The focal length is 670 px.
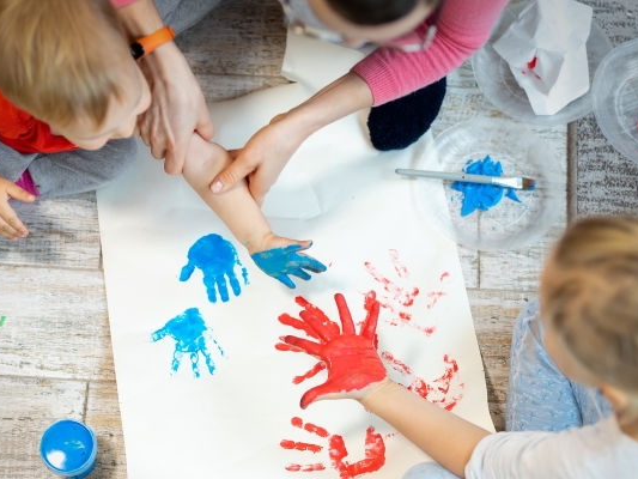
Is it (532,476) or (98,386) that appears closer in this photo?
(532,476)

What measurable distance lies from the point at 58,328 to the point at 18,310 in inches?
2.8

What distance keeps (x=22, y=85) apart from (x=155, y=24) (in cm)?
23

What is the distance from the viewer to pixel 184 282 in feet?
3.47

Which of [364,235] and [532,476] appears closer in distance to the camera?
[532,476]

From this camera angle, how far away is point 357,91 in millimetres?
963

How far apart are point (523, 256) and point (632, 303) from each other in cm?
54

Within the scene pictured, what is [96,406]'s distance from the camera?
1.04 metres

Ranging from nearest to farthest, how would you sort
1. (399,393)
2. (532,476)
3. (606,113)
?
(532,476), (399,393), (606,113)

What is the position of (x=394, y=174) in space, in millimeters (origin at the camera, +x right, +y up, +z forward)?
(125, 108, 1111)

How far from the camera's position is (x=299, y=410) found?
3.31ft

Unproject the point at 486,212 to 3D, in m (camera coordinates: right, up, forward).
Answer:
(0.28, 0.04, 1.12)

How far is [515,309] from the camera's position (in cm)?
109

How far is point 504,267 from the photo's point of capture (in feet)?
3.63

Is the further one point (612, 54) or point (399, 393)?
point (612, 54)

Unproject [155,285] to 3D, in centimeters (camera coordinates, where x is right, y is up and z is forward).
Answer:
(-26, -7, 105)

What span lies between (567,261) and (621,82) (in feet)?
2.23

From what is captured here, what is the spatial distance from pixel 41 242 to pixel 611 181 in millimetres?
956

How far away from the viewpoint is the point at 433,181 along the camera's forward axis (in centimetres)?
111

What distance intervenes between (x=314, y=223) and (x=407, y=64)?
296 mm

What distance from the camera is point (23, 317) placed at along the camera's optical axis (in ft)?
3.51

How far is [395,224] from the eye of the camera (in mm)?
1087

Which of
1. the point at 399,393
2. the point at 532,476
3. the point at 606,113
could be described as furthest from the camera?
the point at 606,113
